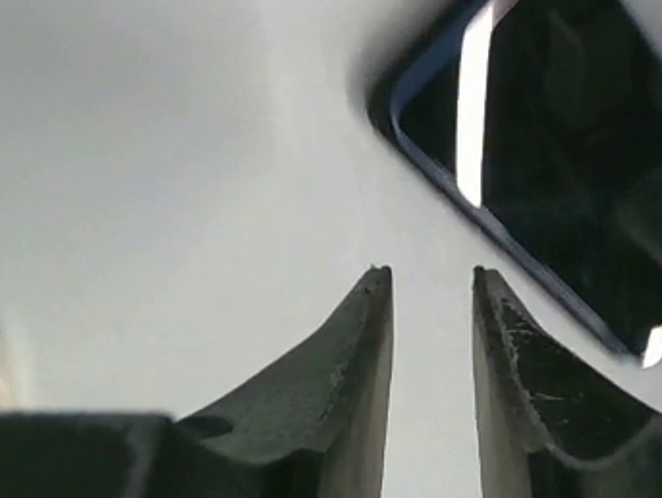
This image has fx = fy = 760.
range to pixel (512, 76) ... 0.200 metres
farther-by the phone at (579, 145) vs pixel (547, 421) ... 0.142 metres
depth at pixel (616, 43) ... 0.204 metres
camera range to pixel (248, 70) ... 0.194 metres
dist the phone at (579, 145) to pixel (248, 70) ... 0.099 metres
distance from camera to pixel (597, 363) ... 0.273 metres
